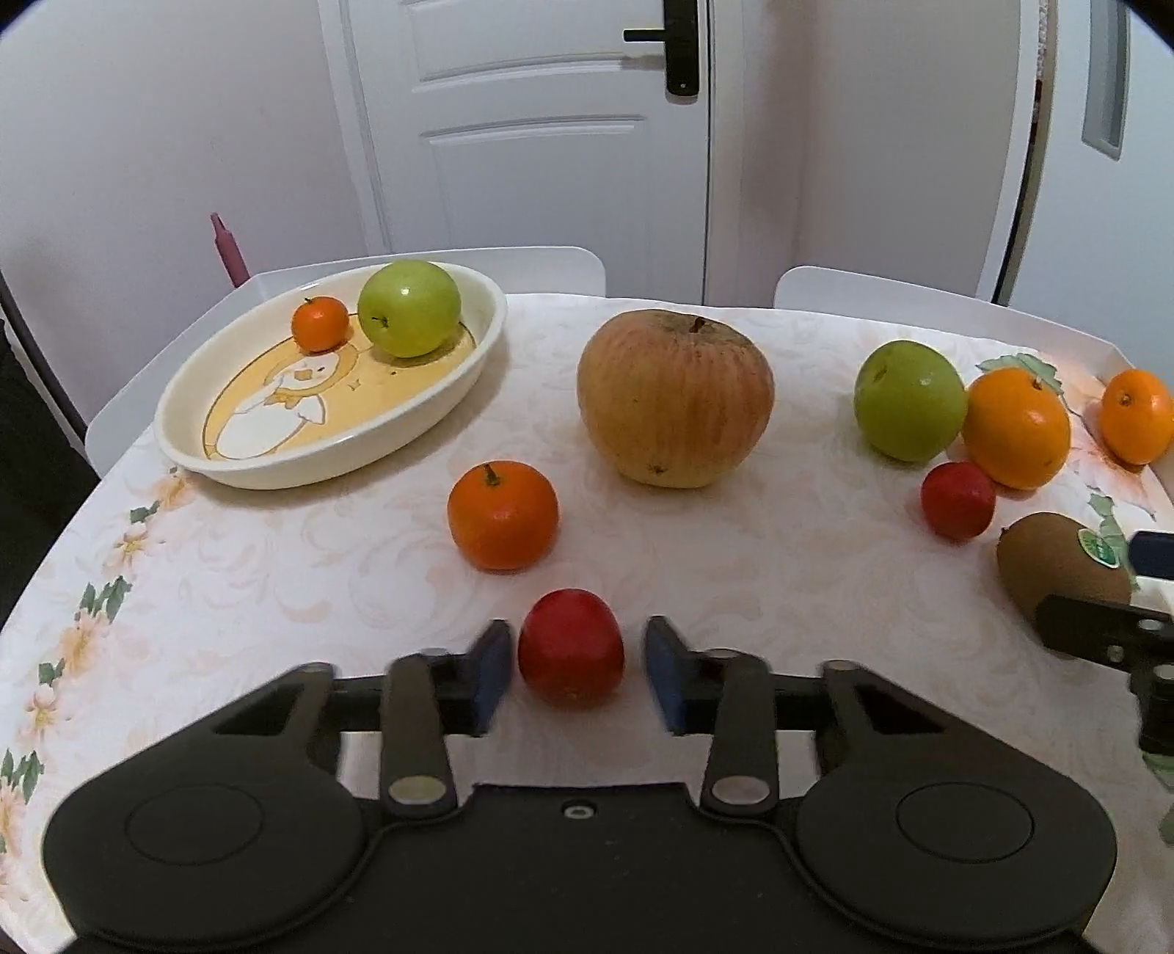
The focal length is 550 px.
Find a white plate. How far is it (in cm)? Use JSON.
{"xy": [185, 405], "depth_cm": 24.4}
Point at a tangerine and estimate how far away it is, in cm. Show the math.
Position in the image: (503, 508)
Edge pixels: (447, 515), (558, 515)
Size in the image = 558 − 447 = 111 px
Actual size ≈ 3.7 cm
Distance from the camera = focal length × actual size ÷ size in the image = 550 × 3.7 ÷ 111 = 18.3 cm
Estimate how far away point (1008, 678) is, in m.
0.140
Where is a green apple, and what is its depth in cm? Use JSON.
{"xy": [910, 395], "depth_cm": 19.1}
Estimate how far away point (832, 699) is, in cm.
8.2
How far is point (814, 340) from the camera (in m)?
0.285
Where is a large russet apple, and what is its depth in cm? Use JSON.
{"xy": [674, 392], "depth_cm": 16.9}
